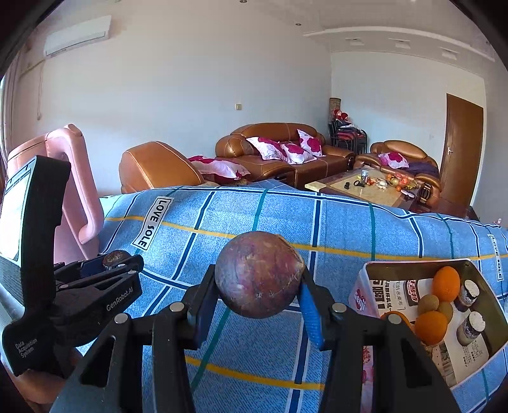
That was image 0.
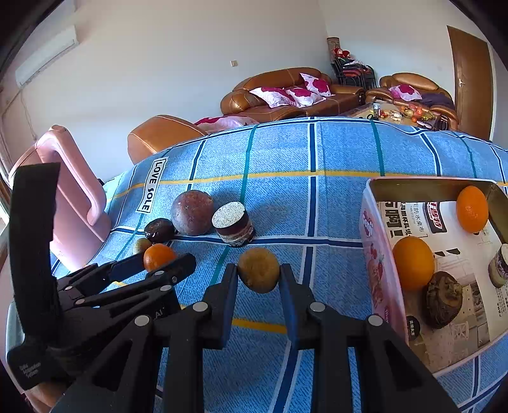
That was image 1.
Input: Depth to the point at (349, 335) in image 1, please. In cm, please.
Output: about 6 cm
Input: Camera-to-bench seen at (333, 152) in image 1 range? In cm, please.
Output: about 20 cm
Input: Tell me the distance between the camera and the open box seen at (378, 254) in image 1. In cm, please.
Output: about 11 cm
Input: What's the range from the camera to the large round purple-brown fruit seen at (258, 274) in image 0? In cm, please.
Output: about 9 cm
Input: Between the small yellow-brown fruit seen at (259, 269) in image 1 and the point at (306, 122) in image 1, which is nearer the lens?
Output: the small yellow-brown fruit seen at (259, 269) in image 1
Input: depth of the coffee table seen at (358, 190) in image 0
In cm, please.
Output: about 135 cm
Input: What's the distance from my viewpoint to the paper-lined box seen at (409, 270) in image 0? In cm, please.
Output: about 17 cm
